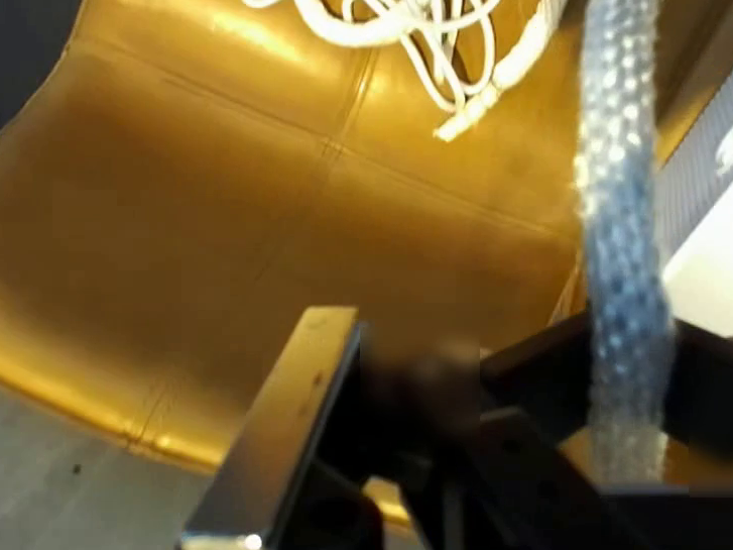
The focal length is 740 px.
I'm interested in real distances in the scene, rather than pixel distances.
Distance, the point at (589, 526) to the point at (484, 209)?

Straight-line distance, the point at (589, 526) to the point at (484, 209): 50 centimetres.

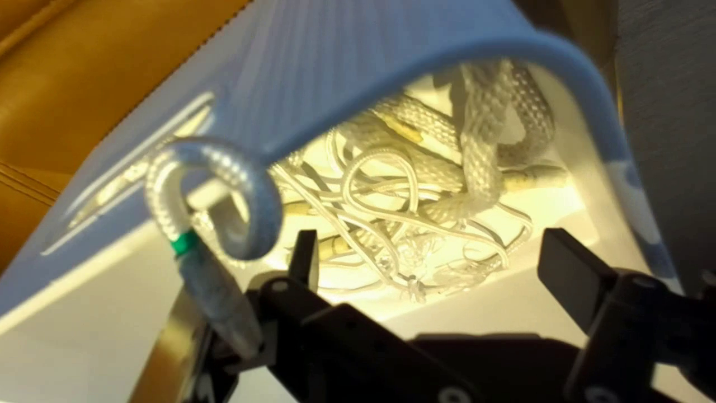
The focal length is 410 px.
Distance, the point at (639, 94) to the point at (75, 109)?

Straight-line distance, the point at (639, 94) to the point at (75, 109): 145 centimetres.

